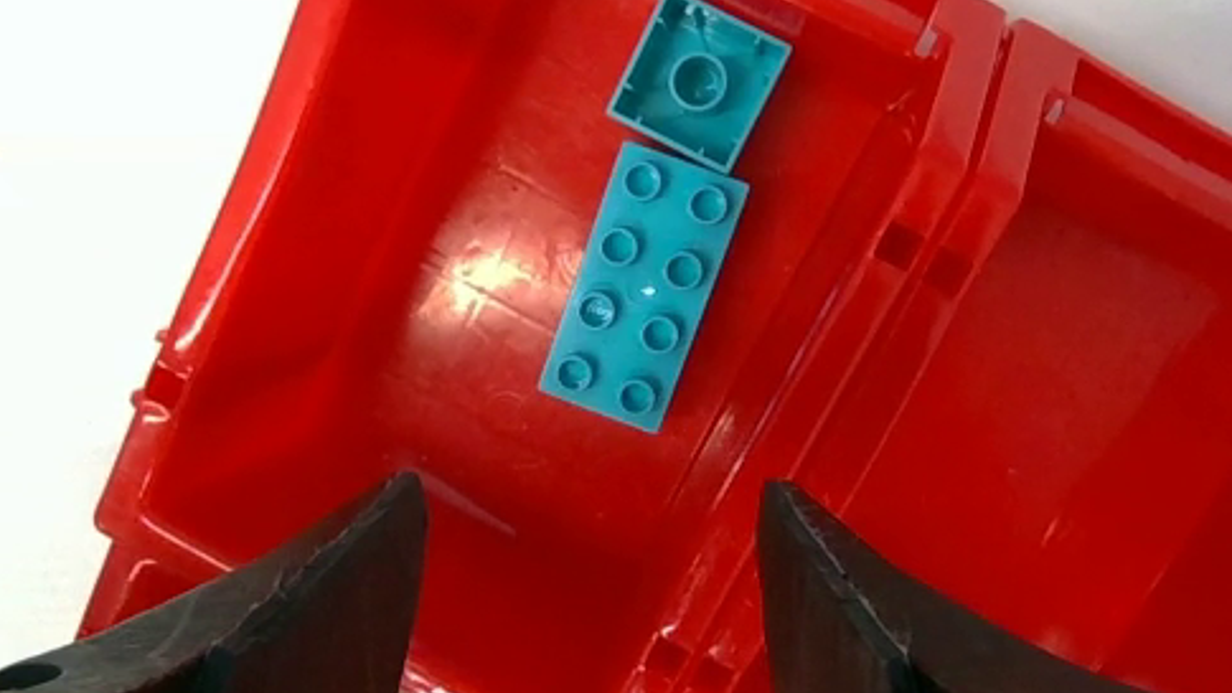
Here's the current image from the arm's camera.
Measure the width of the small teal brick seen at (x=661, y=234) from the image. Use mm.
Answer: ~31 millimetres
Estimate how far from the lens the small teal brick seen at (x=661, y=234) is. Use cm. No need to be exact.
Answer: ~23 centimetres
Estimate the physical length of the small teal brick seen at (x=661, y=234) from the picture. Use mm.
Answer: ~63 millimetres
